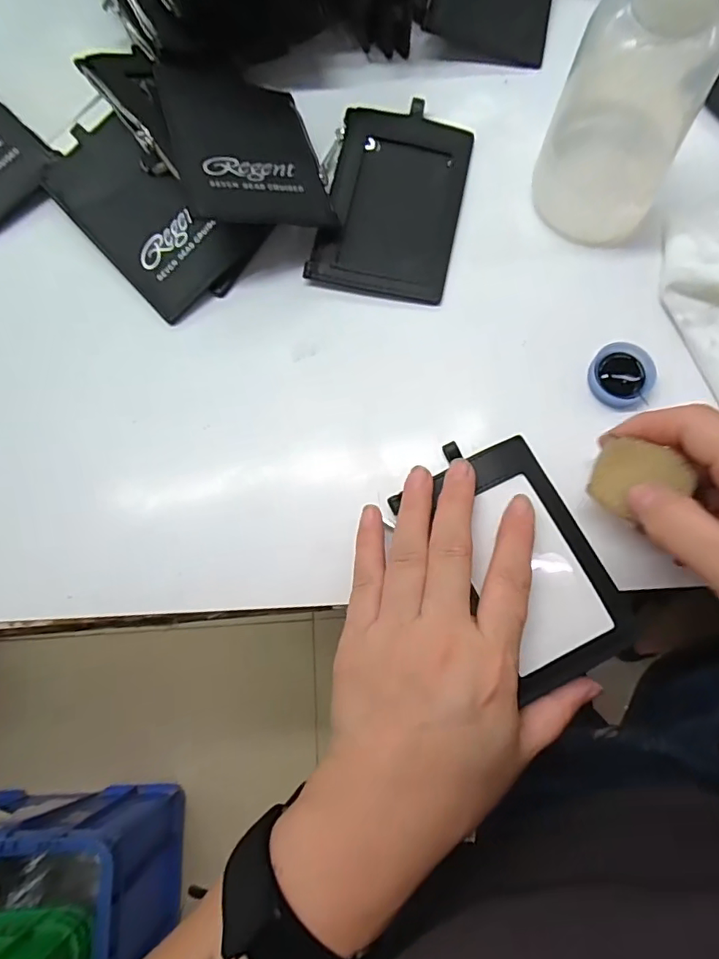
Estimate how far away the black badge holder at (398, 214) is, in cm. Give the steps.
Opposite edges: (414, 97), (375, 295)
Real size: about 11.1 cm
Size in pixels = sqrt((414 - 375)^2 + (295 - 97)^2) = 202 px
Focal length: about 540 px
Depth = focal length * real size / size in pixels = 540 * 11.1 / 202 = 29.7 cm
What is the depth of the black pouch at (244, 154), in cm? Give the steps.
Opposite edges: (154, 63), (336, 222)
Real size: about 12.6 cm
Size in pixels = sqrt((336 - 154)^2 + (222 - 63)^2) = 242 px
Depth = focal length * real size / size in pixels = 540 * 12.6 / 242 = 28.1 cm
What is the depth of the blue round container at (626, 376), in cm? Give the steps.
Opposite edges: (587, 376), (656, 376)
Real size: about 3.4 cm
Size in pixels = 656 - 587 = 69 px
Depth = focal length * real size / size in pixels = 540 * 3.4 / 69 = 26.6 cm
